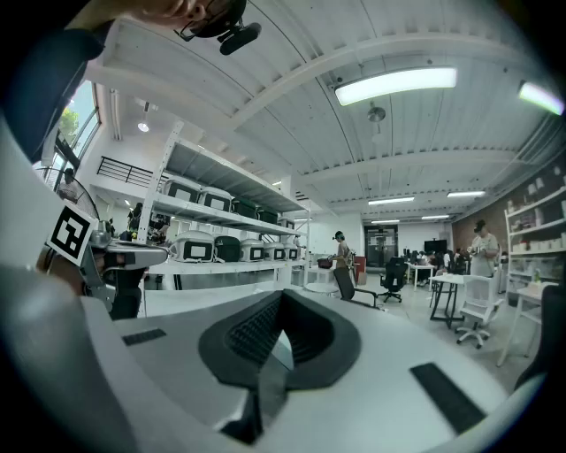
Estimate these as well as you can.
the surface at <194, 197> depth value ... 0.97 m
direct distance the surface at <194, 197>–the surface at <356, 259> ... 5.23 m
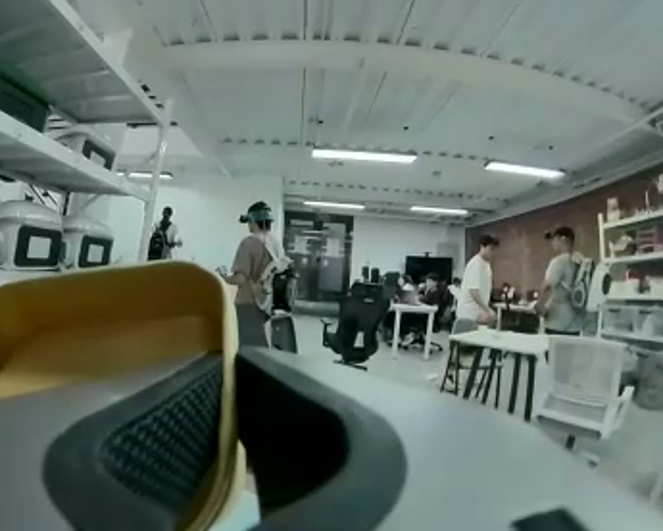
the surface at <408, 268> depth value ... 5.69 m
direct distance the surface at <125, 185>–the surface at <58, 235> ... 0.34 m
